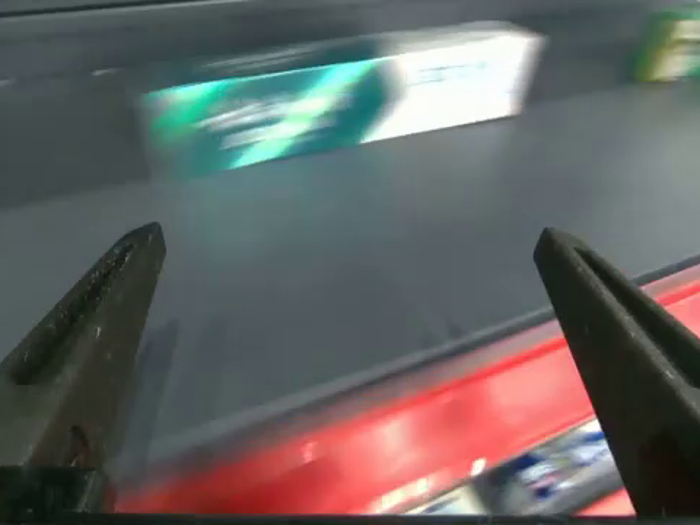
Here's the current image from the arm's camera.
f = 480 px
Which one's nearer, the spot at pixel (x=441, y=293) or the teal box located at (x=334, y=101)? The spot at pixel (x=441, y=293)
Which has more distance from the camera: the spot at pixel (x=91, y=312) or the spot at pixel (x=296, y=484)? The spot at pixel (x=296, y=484)
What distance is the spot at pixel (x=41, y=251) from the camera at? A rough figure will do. 0.23 meters
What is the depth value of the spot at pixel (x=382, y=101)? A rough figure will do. 0.31 meters
